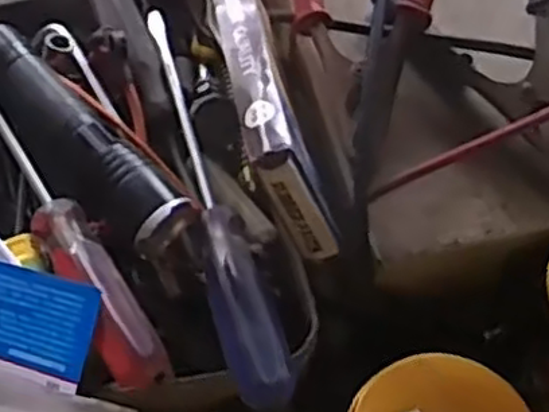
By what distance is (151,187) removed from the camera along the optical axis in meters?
0.390

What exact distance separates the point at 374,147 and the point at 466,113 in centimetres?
6.0

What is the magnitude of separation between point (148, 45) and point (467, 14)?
0.173m

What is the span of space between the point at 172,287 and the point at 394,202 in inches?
4.46

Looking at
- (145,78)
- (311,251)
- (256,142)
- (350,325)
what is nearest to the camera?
(256,142)

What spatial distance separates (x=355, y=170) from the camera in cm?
40.3

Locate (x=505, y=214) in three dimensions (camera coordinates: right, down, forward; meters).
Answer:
(0.109, 0.004, 0.415)

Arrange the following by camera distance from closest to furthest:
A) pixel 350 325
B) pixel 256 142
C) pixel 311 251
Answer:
pixel 256 142, pixel 311 251, pixel 350 325

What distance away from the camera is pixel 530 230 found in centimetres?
41.4

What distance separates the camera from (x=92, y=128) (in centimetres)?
40.4

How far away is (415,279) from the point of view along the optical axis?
0.408 metres

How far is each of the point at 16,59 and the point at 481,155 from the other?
0.763ft

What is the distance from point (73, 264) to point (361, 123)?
0.148m

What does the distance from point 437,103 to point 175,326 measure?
0.566 ft

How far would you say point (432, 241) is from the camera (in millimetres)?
403

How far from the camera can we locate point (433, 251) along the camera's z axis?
0.405 m

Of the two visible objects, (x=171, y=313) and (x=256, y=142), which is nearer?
(x=256, y=142)

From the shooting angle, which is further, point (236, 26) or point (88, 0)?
point (88, 0)

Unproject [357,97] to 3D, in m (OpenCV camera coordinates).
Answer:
(0.039, -0.051, 0.409)

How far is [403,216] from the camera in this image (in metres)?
0.405

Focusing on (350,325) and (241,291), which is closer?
(241,291)

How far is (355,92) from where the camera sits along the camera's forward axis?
410 mm

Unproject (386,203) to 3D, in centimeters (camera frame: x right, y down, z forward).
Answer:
(5.2, -0.1, 40.5)
